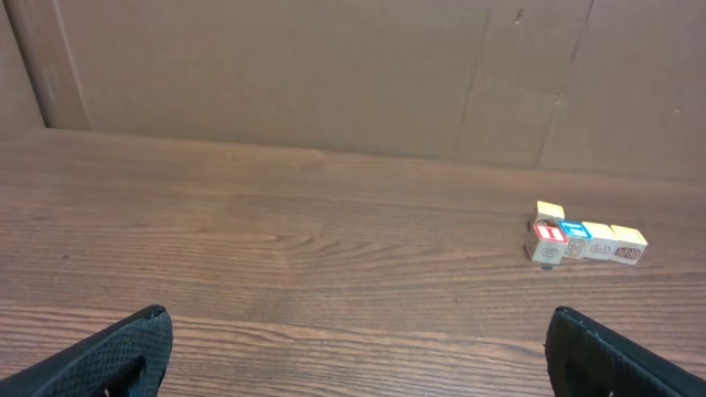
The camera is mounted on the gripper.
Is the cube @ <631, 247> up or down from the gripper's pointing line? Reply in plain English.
In the gripper's own frame, pointing straight at the cube @ <631, 247> requires the gripper to move down.
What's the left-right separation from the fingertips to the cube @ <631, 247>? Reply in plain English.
Measured left/right from the fingertips, the cube @ <631, 247> sits 12in right.
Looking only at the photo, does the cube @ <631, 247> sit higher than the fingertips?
Yes.
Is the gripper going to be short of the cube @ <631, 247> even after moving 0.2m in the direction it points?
yes
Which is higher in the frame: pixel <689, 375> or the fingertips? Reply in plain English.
In the frame, the fingertips appear higher than pixel <689, 375>.
